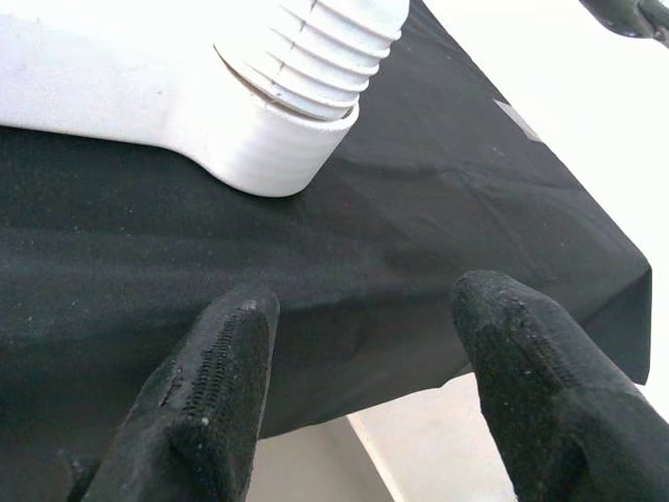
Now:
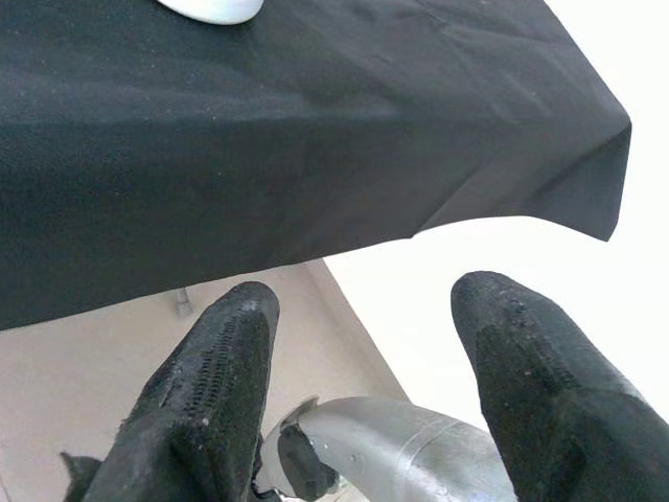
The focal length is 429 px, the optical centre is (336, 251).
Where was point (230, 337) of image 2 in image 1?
on the gripper
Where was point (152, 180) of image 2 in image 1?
hidden
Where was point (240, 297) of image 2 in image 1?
on the gripper
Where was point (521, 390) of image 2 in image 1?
on the gripper
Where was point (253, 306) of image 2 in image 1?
on the gripper
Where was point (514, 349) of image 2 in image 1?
on the gripper
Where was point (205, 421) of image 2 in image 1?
on the gripper
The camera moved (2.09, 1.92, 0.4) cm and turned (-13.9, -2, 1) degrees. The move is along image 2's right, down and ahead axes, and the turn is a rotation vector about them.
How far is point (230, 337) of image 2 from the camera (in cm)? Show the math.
In image 1: it moves with the camera, so can't triangulate
Depth: about 7.5 cm
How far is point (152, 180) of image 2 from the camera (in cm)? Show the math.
In image 1: hidden, so can't triangulate
Depth: about 15.4 cm
